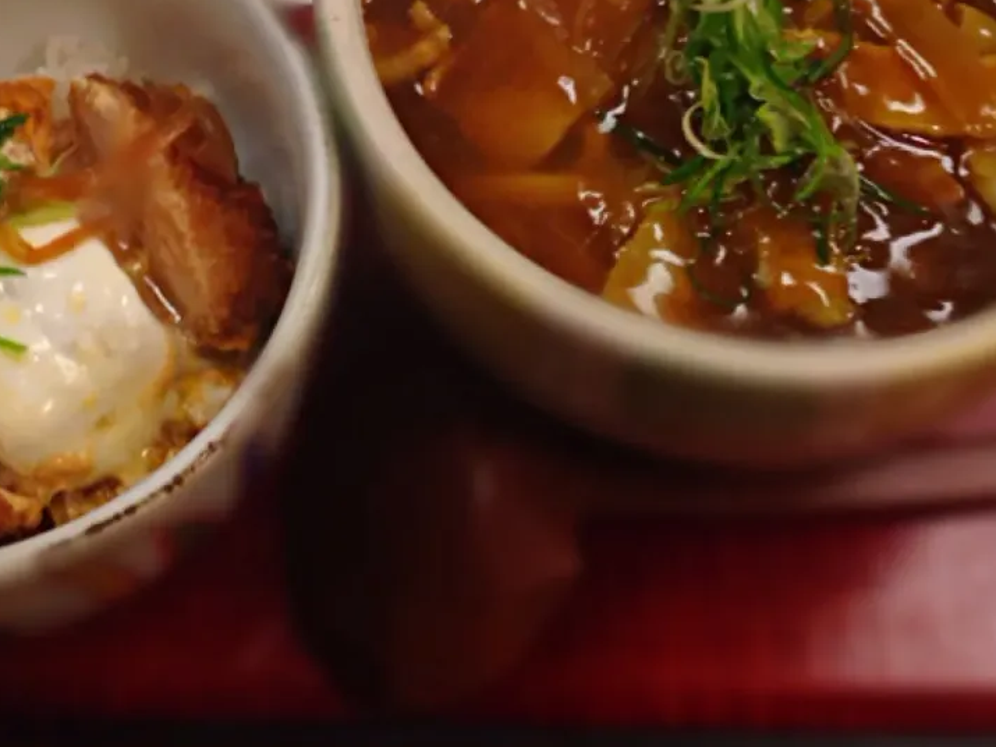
Checking: how far is the shredded green onion garnish at x=747, y=74 from my camera right now? Tell me briefly.
Estimated at 34.9 cm.

What distance separates the shredded green onion garnish at x=747, y=74 from the egg white at x=63, y=370? Tell me briefly.
Close to 12.5 cm.

What's the depth to the egg white at x=63, y=370? Tell me briefly.
Roughly 37.0 cm from the viewpoint.

Let me know the depth of the surface at x=10, y=448. Tell me briefly.
Looks like 36.7 cm.

How far is the surface at x=641, y=50 from the surface at x=10, y=448? Tell me briefly.
About 12.5 cm.

What is the depth value of the surface at x=330, y=625? Tell me briefly.
38.0 cm from the camera.

What's the straight distance from the surface at x=642, y=206 over to the surface at x=330, y=625? Answer in a sentence.
My estimate is 9.6 cm.

